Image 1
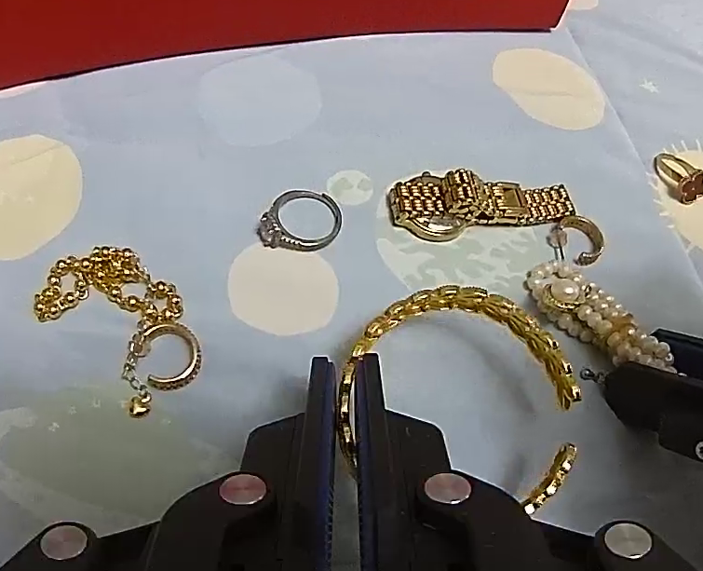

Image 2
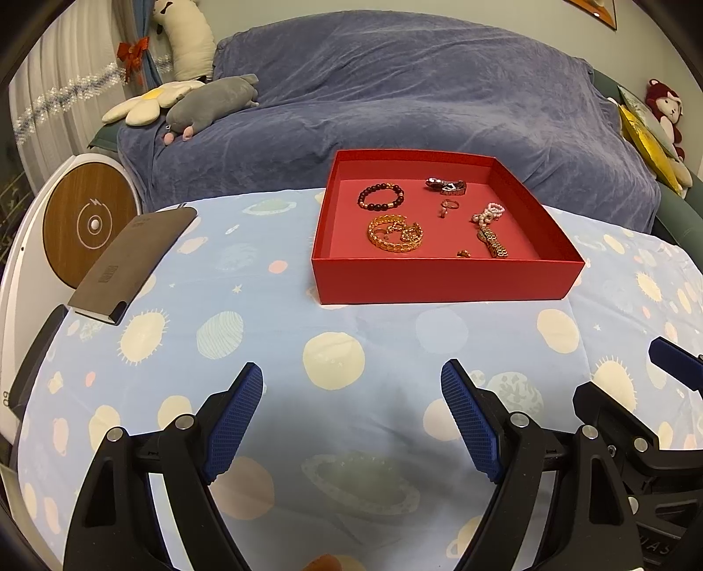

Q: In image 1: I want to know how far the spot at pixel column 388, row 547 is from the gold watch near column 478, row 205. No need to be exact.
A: 12cm
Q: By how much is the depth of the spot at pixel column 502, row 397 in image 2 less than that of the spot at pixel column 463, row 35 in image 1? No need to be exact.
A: 6cm
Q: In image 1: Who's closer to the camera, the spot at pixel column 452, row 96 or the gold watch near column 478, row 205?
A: The gold watch near column 478, row 205
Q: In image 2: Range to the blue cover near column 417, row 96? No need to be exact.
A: 81cm
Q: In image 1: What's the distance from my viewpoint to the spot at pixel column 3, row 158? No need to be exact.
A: 16cm
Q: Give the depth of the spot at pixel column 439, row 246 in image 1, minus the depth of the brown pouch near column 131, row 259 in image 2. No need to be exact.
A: -10cm
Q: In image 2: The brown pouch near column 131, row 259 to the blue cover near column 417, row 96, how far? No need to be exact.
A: 104cm
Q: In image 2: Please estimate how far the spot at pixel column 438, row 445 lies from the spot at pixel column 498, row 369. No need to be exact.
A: 7cm
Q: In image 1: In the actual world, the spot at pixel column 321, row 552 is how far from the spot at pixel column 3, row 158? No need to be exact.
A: 16cm
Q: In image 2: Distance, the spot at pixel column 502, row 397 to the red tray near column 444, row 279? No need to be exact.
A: 10cm
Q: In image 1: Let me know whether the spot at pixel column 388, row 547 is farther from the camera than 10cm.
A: No
